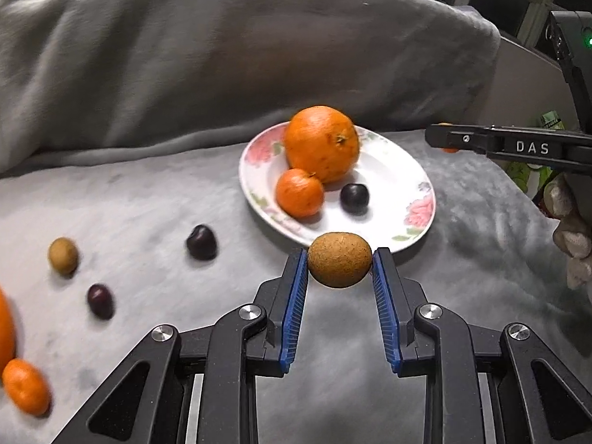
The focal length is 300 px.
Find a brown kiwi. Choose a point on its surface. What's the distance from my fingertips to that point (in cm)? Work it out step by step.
Where the fingertips would meet: pixel (339, 258), depth ≈ 13.1 cm
Brown kiwi: pixel (339, 259), depth ≈ 11.2 cm
Forward = object depth − fingertip depth = 11.2 − 13.1 = -1.9 cm
Right of the fingertips ≈ 0.0 cm
Down from the fingertips ≈ -0.4 cm
Straight-line distance = √(forward² + right² + down²) = √((-1.9)² + 0.0² + (-0.4)²) = 1.9 cm
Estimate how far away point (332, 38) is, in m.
0.286
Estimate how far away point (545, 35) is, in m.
1.402
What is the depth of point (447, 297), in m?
0.215
